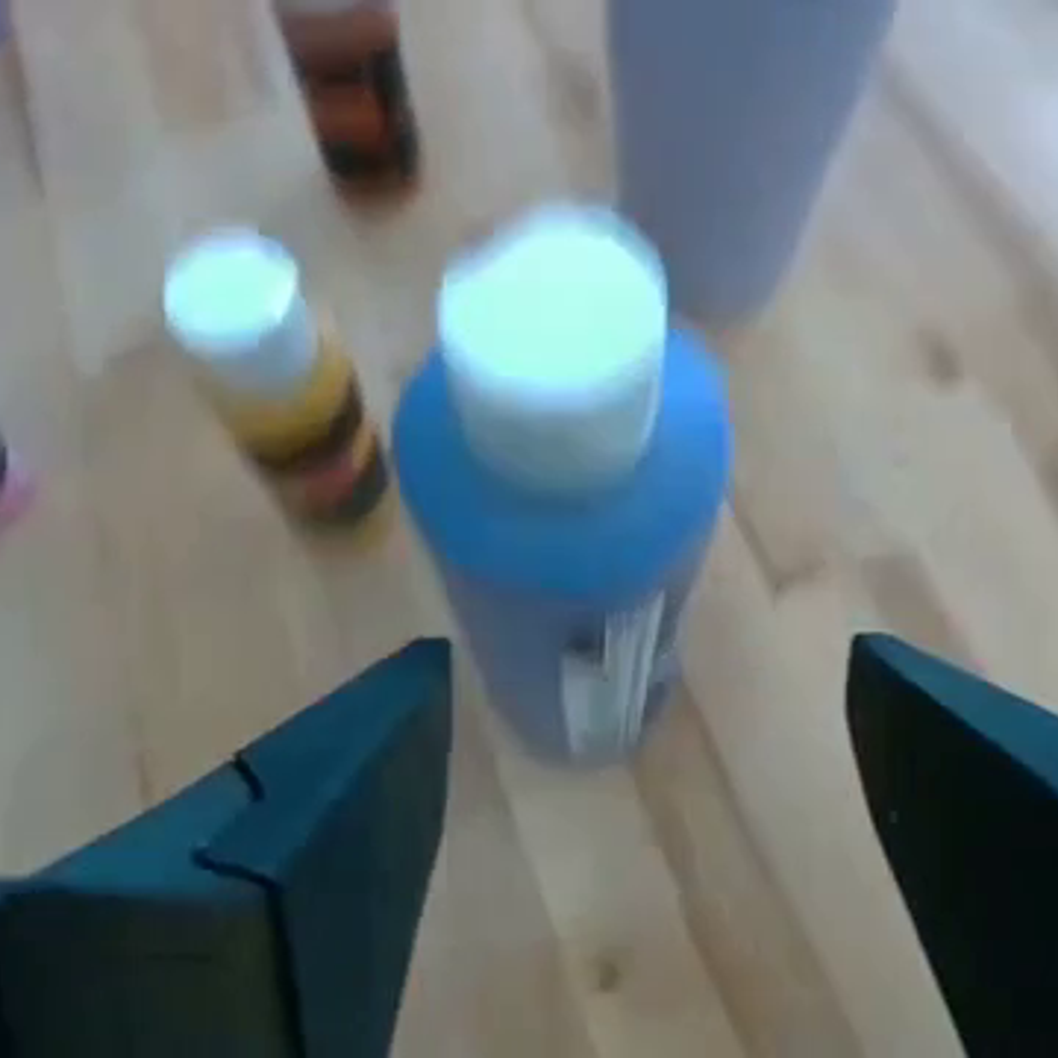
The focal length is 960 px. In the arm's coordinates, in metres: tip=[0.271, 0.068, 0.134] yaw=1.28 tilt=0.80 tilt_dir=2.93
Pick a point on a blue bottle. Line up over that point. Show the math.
Blue bottle: pixel (562, 486)
Going straight down, the gripper lands at: (664, 838)
Offset right in the image ≈ -0.011 m
Offset up in the image ≈ 0.020 m
Image right, in the arm's axes = (cos(yaw), sin(yaw)) = (cos(1.28), sin(1.28)) = (0.287, 0.958)
Image up, in the arm's axes = (-sin(yaw), cos(yaw)) = (-0.958, 0.287)
Move = offset right × image right + offset up × image up = -0.011 × (0.287, 0.958) + 0.020 × (-0.958, 0.287) = (-0.022, -0.005) m
Target = tip + move = (0.271, 0.068) + (-0.022, -0.005) = (0.249, 0.063) m
Distance to move = √((-0.022)² + (-0.005)²) = 0.023 m
Lined up already (within 0.02 m)? 0.023 ≥ 0.02, so no
